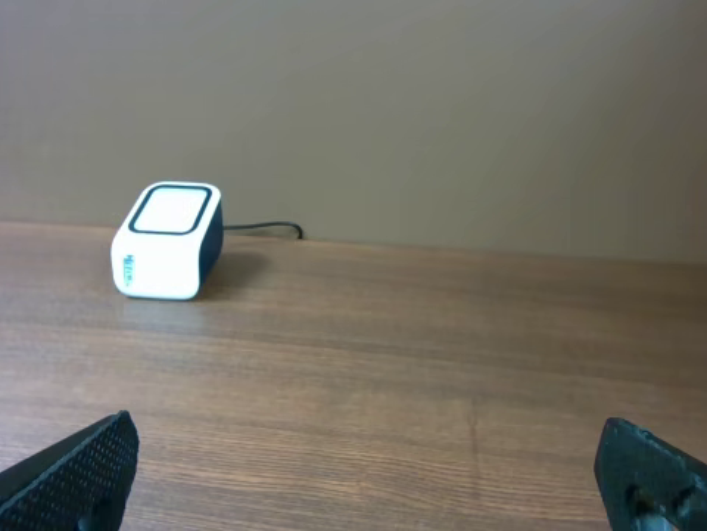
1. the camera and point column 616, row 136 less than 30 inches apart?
Yes
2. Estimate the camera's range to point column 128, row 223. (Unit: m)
0.494 metres
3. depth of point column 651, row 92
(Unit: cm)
52.1 centimetres
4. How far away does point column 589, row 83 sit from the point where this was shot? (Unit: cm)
52.4 centimetres
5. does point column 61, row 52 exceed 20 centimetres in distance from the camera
Yes
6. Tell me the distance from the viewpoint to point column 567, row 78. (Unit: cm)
52.5 centimetres
